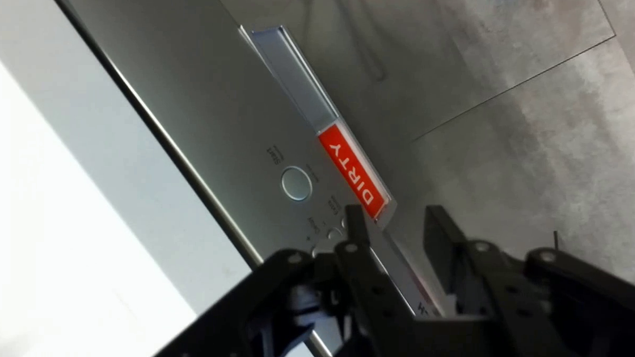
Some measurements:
distance from camera to the round start button at pixel (296,183) (m) ... 0.234
distance from camera to the red DIRTY label at pixel (353,171) (m) ... 0.294
distance from camera to the spot at (452,337) (m) ... 0.089
distance from camera to the spot at (52,162) (m) ... 0.165
distance from camera to the spot at (135,286) (m) ... 0.181
distance from camera to the spot at (604,276) (m) ... 0.109
